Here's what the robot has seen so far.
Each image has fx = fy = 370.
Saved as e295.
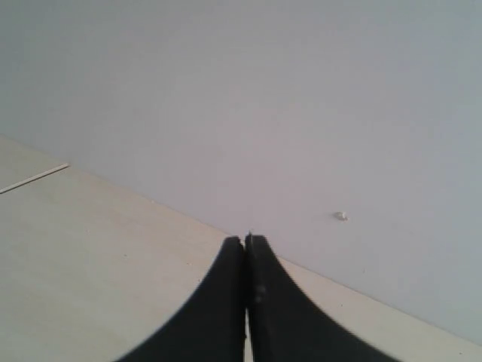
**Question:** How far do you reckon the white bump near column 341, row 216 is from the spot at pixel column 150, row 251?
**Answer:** Approx. 33.7 cm

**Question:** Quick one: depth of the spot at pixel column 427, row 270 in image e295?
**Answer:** Approx. 67.2 cm

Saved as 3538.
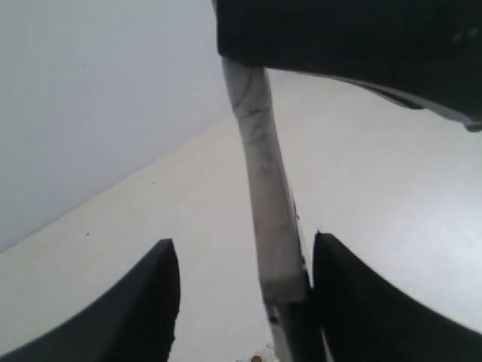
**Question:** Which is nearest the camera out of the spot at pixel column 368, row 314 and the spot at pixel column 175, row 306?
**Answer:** The spot at pixel column 368, row 314

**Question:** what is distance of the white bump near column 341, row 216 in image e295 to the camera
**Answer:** Approx. 67.2 cm

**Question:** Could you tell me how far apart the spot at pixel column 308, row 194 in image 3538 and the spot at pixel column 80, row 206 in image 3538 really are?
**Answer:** Approx. 28.9 cm

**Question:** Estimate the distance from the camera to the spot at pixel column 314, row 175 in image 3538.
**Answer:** Approx. 48.9 cm

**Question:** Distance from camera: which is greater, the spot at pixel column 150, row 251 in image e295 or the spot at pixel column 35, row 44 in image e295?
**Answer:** The spot at pixel column 35, row 44 in image e295

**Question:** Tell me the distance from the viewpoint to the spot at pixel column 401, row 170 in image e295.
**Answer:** Approx. 62.5 cm

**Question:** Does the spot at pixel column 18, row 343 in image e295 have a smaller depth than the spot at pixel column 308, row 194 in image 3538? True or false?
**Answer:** True

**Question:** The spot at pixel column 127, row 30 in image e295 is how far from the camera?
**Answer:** Approx. 64.2 cm

